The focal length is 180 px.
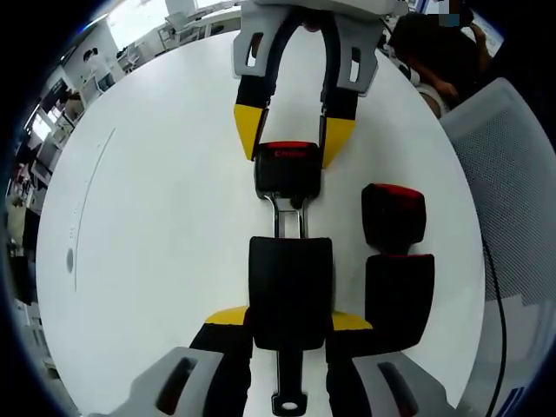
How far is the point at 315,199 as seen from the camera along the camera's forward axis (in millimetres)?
148

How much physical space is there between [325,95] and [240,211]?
112 millimetres

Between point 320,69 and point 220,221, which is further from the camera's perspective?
point 320,69

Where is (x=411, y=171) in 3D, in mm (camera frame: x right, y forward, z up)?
(133, 157, 53)

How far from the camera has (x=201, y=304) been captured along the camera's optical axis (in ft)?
0.42

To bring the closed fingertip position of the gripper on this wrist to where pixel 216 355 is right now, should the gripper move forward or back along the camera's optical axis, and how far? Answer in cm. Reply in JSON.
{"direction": "back", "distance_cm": 6.1}

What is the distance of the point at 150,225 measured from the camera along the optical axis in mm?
144

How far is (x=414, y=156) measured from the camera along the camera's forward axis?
0.532 feet

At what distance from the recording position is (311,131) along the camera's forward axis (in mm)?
167

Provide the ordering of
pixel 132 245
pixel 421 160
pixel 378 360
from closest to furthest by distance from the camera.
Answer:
pixel 378 360 → pixel 132 245 → pixel 421 160

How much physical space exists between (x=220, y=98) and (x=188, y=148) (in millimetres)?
86

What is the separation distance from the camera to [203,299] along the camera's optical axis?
0.13 metres

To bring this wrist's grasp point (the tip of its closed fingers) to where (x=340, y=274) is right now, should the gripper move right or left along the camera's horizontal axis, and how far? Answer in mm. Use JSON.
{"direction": "right", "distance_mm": 39}

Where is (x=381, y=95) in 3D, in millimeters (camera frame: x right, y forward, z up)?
(137, 190, 180)

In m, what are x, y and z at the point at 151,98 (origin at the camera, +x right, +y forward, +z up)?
(-0.237, 0.205, 0.219)

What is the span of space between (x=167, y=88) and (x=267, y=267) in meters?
0.35

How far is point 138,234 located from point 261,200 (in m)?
0.13

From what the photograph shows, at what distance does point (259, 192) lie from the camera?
0.14 metres

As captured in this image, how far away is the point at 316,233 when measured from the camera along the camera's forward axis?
0.14m

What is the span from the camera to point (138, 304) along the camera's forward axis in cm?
12.4

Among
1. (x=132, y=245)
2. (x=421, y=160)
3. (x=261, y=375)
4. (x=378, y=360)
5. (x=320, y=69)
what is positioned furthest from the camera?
(x=320, y=69)

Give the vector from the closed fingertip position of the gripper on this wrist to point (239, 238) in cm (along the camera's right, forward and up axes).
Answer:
(-4.0, 2.5, 4.6)

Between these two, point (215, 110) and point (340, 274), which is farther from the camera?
point (215, 110)

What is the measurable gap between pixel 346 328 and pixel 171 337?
0.484ft

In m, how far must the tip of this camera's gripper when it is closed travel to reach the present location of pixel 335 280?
0.04

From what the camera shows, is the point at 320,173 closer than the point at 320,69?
Yes

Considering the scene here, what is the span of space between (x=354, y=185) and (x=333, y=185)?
20 mm
